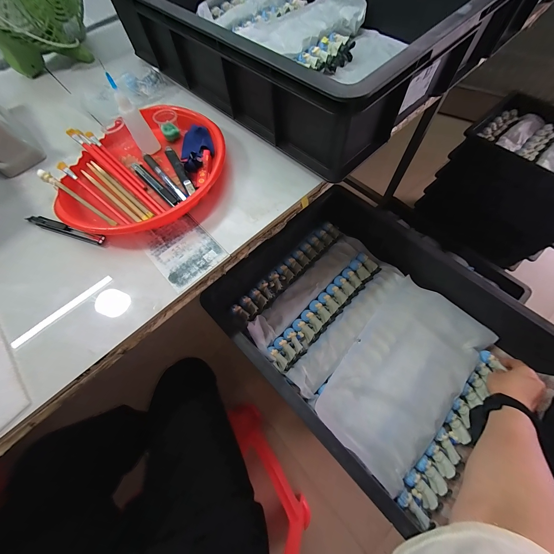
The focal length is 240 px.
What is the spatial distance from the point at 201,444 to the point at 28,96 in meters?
0.80

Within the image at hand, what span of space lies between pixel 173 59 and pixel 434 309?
694 mm

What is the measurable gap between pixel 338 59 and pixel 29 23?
1.936 ft

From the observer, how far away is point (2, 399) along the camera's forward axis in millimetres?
252

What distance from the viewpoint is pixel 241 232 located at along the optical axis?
12.82 inches

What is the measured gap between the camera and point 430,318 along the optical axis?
18.35 inches

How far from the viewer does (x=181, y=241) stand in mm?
326

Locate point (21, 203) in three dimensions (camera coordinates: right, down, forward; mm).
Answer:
(-413, -119, 382)

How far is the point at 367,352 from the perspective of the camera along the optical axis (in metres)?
0.46

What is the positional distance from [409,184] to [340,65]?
3.253ft

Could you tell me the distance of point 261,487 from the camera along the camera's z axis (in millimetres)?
775

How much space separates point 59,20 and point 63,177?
1.294 feet

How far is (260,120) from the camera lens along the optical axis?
368 millimetres

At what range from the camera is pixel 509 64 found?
126.2 cm

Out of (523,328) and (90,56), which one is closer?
(523,328)

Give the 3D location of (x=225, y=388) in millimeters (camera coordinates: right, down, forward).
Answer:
(-209, 446, 947)

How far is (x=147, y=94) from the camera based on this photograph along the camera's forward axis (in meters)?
0.47

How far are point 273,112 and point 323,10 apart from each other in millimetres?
362

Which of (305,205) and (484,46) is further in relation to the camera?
(484,46)

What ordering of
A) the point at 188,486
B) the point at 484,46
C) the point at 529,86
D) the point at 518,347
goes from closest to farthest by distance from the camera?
the point at 188,486, the point at 484,46, the point at 518,347, the point at 529,86

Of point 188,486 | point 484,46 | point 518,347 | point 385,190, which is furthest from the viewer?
point 385,190

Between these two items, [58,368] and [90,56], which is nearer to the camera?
[58,368]

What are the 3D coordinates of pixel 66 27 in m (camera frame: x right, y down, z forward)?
(-0.432, -0.511, 0.484)
